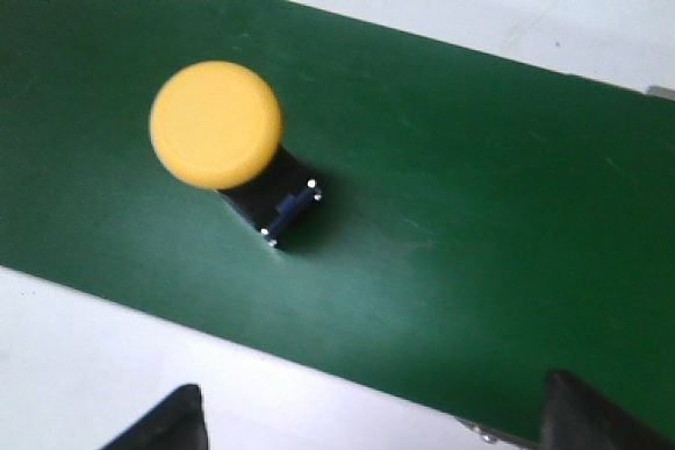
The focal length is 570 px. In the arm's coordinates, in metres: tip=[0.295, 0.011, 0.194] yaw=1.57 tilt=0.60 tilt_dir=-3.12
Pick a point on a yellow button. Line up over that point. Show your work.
Yellow button: pixel (215, 115)
Spot straight below the gripper: (388, 414)
Error right in the picture ≈ -0.044 m
Error up in the picture ≈ 0.082 m
Picture right, in the arm's axes = (cos(yaw), sin(yaw)) = (cos(1.57), sin(1.57)) = (0.001, 1.000)
Picture up, in the arm's axes = (-sin(yaw), cos(yaw)) = (-1.000, 0.001)
Move = error right × picture right + error up × picture up = -0.044 × (0.001, 1.000) + 0.082 × (-1.000, 0.001) = (-0.082, -0.044) m
Target = tip + move = (0.295, 0.011) + (-0.082, -0.044) = (0.213, -0.033) m
Distance to move = √((-0.082)² + (-0.044)²) = 0.093 m
Lined up before the move (within 0.02 m)? 0.093 ≥ 0.02, so no
